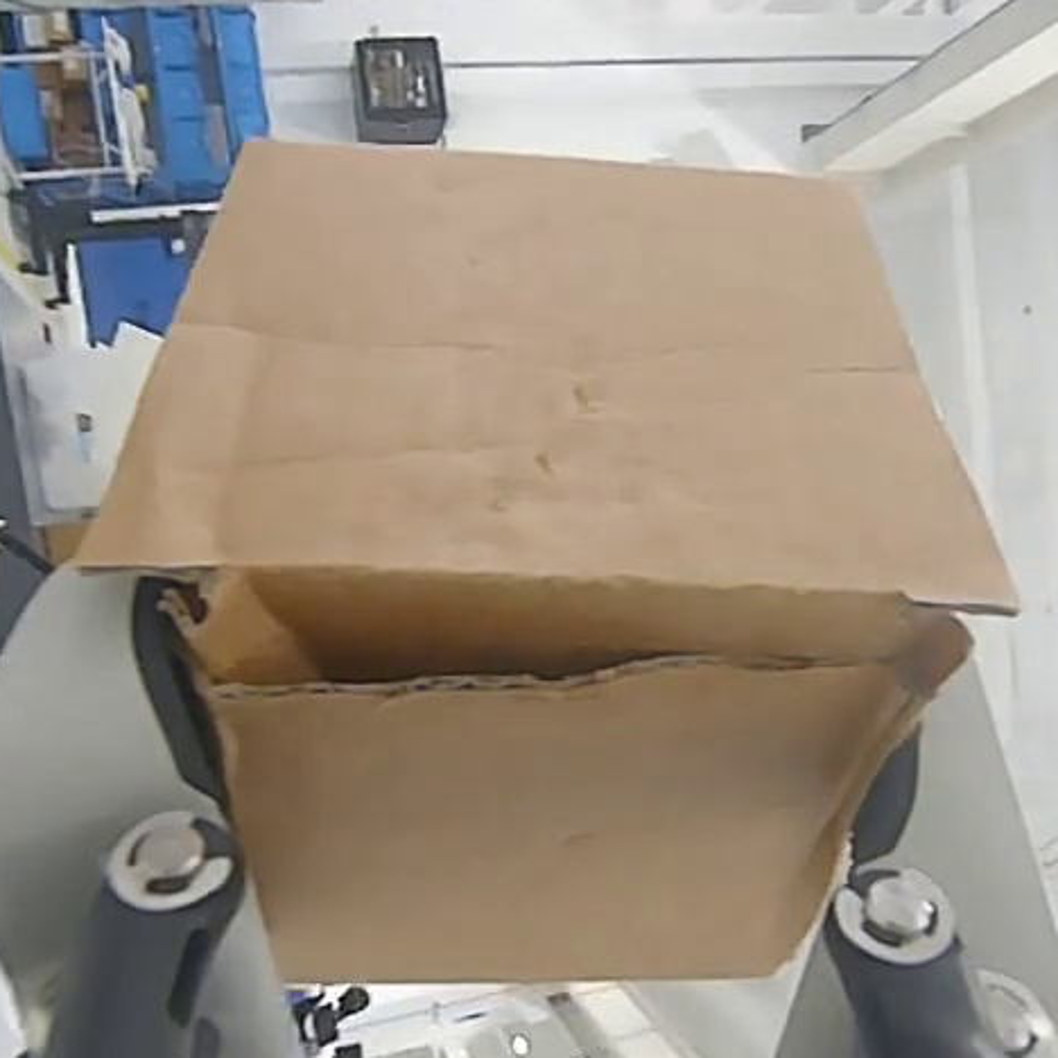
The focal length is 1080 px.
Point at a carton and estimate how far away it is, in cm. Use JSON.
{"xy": [527, 611], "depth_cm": 9.9}
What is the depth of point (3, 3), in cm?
548.6
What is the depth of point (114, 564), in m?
0.095
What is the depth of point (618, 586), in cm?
9.6
